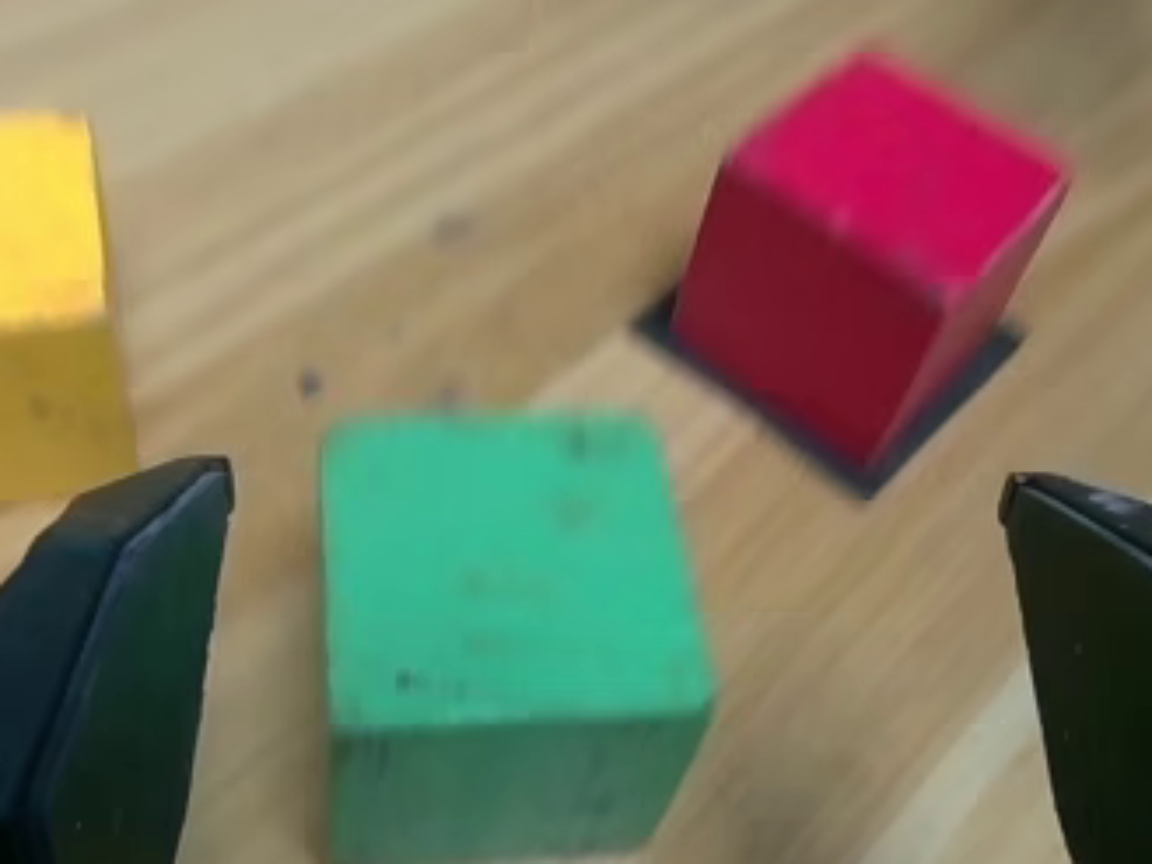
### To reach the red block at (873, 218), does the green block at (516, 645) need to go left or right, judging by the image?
Right.

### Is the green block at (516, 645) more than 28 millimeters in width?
Yes.

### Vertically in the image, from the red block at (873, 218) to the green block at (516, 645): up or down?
Down.

